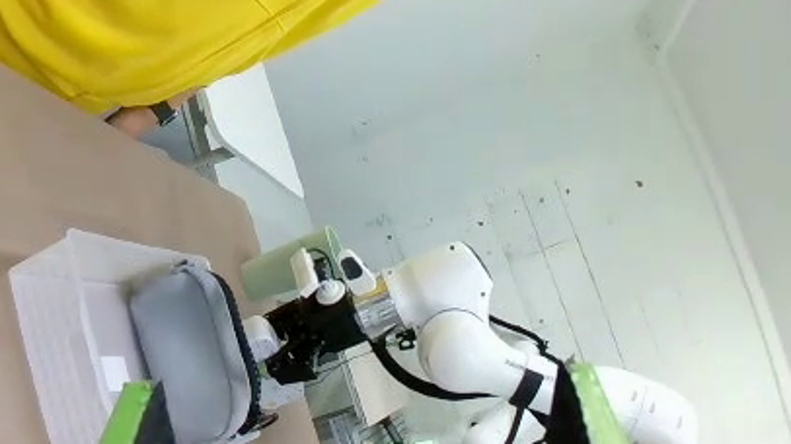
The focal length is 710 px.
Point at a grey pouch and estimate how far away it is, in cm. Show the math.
Location: (188, 324)
Edges: (170, 271), (226, 437)
Apparent size = sqrt((226 - 170)^2 + (437 - 271)^2) = 175 px
Real size ≈ 18.3 cm
Depth = focal length * real size / apparent size = 710 * 18.3 / 175 = 74.2 cm
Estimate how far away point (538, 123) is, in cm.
299.6
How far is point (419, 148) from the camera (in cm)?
309.3
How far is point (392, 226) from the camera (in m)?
2.969
